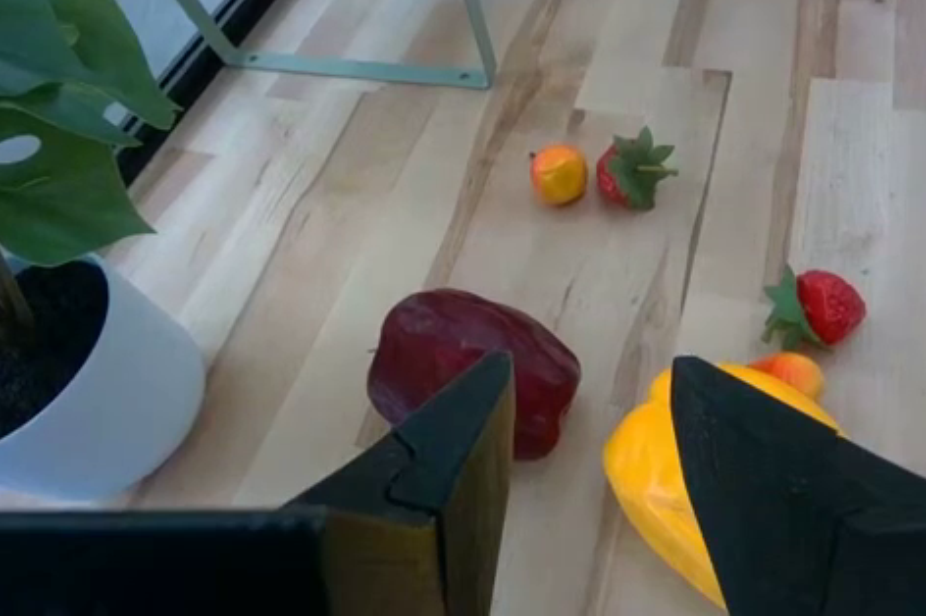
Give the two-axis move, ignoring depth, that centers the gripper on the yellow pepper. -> right by 0.024 meters / down by 0.072 meters
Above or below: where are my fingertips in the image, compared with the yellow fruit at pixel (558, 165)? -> below
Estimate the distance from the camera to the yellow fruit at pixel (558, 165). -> 0.326 meters
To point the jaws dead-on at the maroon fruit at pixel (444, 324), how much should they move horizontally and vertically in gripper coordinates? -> left by 0.046 meters / down by 0.048 meters
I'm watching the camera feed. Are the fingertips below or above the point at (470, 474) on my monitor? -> above
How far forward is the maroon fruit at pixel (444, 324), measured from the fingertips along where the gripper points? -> 0.126 meters
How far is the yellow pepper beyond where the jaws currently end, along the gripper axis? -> 0.080 meters
